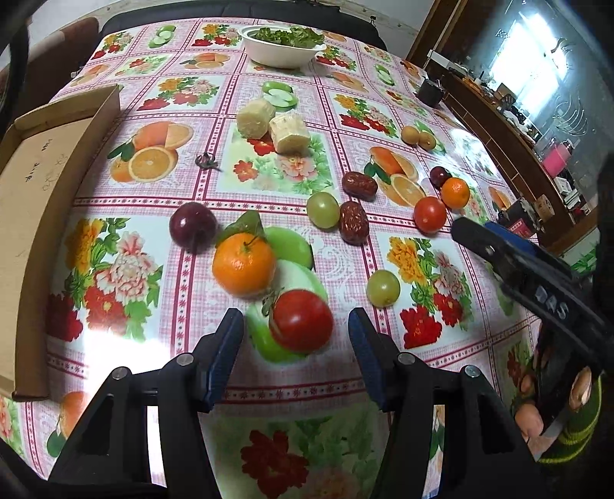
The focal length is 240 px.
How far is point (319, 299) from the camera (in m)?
0.118
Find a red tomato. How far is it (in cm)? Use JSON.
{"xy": [301, 318], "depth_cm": 10.8}
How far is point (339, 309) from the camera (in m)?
0.142
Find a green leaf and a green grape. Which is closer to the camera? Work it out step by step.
Green leaf: at (250, 222), depth ≈ 12.4 cm
Green grape: at (322, 207), depth ≈ 15.6 cm
Compare the depths: 12.4 < 15.6
Closer: green leaf
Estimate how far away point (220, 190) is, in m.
0.164
